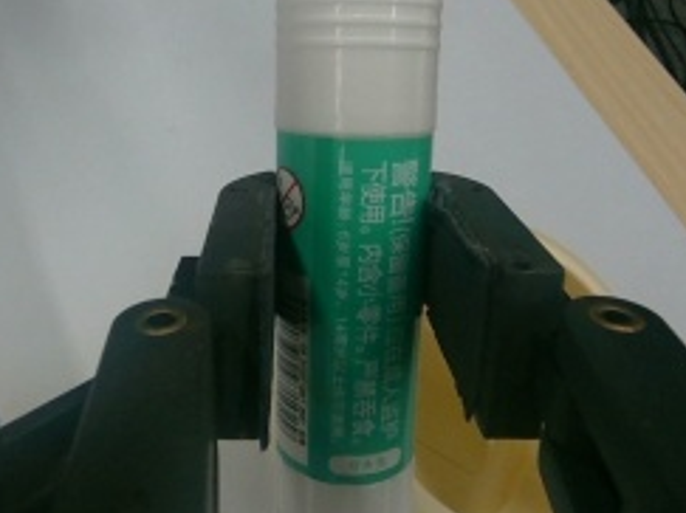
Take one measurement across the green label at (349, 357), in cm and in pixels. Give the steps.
True size ≈ 5.4 cm
Endpoints: (347, 483), (354, 139)
Apparent size = sqrt((354 - 347)^2 + (483 - 139)^2) = 344 px
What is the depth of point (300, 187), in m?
0.09
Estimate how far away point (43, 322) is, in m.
0.24
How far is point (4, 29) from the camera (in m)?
0.30
